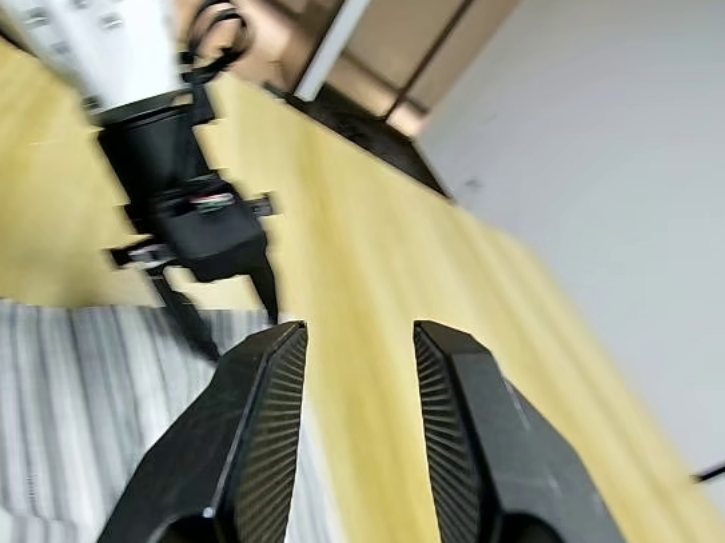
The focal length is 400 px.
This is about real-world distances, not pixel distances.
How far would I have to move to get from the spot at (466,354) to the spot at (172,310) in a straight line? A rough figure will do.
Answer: 206 millimetres
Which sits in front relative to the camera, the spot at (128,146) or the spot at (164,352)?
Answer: the spot at (128,146)
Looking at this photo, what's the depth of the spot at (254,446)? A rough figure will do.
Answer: 59 millimetres
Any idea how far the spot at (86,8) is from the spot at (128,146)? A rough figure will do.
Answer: 52 millimetres
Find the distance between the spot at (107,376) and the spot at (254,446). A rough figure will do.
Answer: 194 millimetres
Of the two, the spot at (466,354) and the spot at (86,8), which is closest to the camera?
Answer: the spot at (466,354)
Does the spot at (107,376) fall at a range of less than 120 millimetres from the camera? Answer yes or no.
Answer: no
